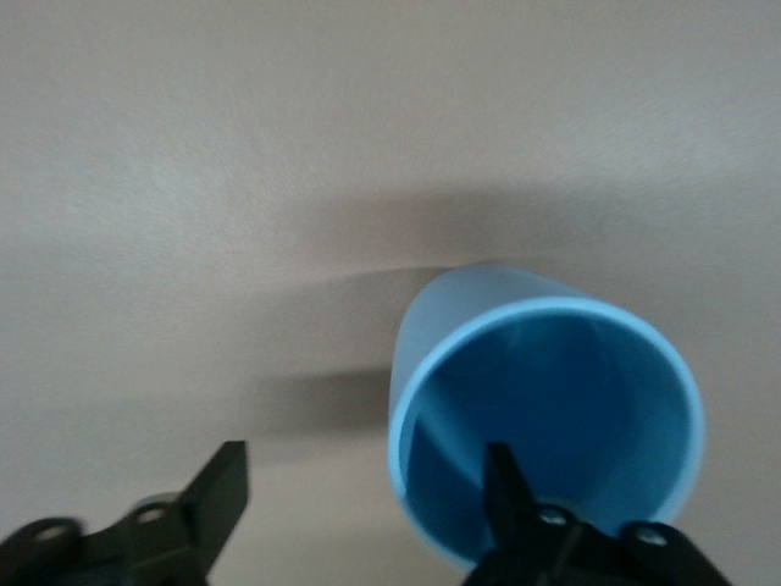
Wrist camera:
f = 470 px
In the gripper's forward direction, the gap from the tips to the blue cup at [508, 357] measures 5.7cm.
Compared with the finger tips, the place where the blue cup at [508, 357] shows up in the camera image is higher.
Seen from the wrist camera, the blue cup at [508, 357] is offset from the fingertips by 6.3cm to the right.
